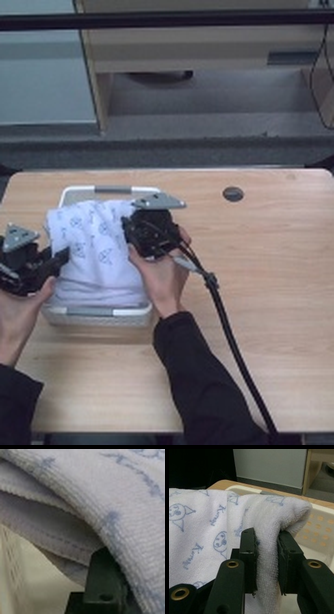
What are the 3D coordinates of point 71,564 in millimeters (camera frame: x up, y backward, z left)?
(-13, -133, 4)

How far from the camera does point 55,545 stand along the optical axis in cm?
12.1

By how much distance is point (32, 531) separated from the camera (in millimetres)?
121

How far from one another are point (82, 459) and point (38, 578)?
172 mm

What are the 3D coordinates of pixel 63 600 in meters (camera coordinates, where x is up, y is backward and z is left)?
(-0.050, -0.244, 0.013)

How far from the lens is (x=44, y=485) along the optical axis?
0.099 meters

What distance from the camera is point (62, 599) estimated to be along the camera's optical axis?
24.5 centimetres

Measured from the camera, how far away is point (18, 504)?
4.73 inches

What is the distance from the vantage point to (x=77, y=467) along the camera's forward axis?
3.73 inches

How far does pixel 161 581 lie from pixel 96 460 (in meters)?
0.040

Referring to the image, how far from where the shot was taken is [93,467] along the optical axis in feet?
0.320

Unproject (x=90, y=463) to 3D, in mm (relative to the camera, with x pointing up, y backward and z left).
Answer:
(19, -98, -2)

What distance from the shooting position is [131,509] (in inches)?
3.65

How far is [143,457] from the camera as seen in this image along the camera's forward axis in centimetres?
13.4

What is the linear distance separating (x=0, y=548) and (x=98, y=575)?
0.321 feet
